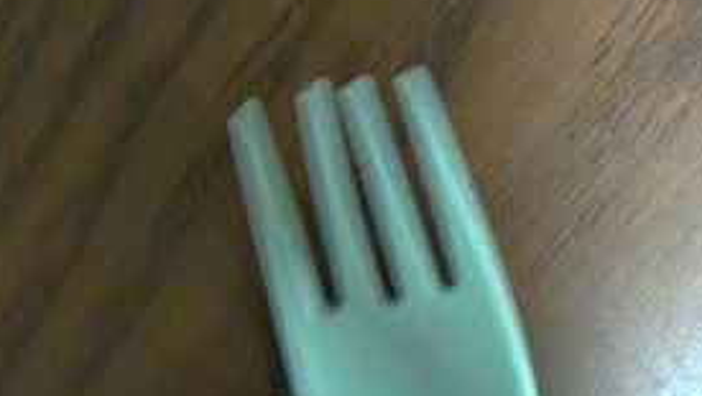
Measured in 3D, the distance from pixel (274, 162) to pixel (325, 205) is 8 mm.
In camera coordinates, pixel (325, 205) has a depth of 88 mm.
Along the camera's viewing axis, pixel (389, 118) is 89 mm out.
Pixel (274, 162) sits 91 mm from the camera.
